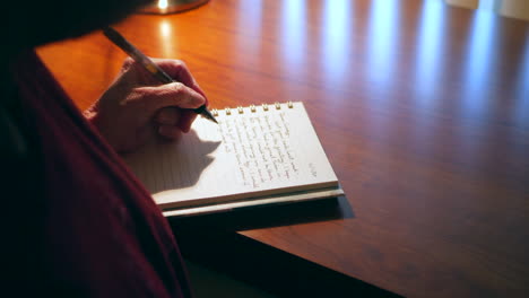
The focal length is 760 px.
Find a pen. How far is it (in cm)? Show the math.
Position in the image: (148, 64)
Edges: (104, 28), (217, 122)
Apparent span = sqrt((217 - 104)**2 + (122 - 28)**2) = 147 px
Physical span ~ 14.5 cm
Depth = focal length * physical span / apparent span = 760 * 14.5 / 147 = 75.0 cm
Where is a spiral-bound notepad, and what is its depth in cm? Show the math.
Position in the image: (237, 163)
Edges: (136, 174), (323, 151)
Apparent span = sqrt((323 - 136)**2 + (174 - 151)**2) = 188 px
Physical span ~ 17.7 cm
Depth = focal length * physical span / apparent span = 760 * 17.7 / 188 = 71.6 cm
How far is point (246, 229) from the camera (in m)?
0.67
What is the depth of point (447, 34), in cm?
94.0
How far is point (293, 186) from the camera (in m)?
0.68
